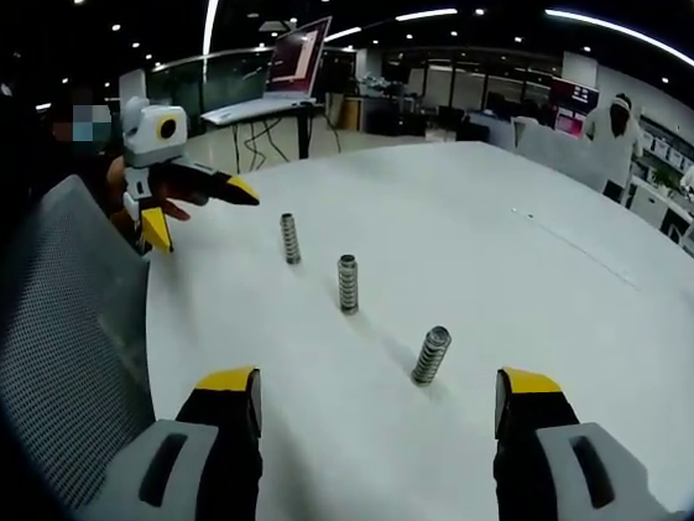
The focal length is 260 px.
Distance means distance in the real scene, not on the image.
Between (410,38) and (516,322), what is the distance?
6238 mm

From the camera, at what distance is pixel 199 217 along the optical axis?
40.9 centimetres

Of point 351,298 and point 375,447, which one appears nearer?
point 375,447

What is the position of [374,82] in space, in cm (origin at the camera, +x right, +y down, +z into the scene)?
(46.2, -348.9, 426.8)

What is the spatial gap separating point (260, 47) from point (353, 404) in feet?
19.383

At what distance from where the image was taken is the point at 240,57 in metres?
3.711

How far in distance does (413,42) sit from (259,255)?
609.3cm

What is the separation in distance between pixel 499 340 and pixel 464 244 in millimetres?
160

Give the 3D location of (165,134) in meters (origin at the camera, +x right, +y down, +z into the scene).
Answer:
(-0.208, -0.140, 0.218)

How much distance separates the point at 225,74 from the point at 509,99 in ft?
17.066

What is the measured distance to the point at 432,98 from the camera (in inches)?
168.18

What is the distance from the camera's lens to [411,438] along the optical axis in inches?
5.51

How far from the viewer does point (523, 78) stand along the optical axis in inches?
110.18

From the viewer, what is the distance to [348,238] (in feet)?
1.110

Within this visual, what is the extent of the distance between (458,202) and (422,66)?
5.530 meters

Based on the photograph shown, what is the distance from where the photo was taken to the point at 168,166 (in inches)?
9.65

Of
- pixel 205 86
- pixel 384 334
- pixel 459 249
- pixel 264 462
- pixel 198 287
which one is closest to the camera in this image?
pixel 264 462

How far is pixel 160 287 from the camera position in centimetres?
26.6

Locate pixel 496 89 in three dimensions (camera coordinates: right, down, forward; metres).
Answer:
(2.509, -2.979, 3.270)

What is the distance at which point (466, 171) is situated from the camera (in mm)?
597

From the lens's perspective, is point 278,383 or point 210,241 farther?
point 210,241

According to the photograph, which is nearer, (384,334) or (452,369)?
(452,369)

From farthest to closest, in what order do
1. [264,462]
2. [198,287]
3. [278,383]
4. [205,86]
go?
[205,86], [198,287], [278,383], [264,462]
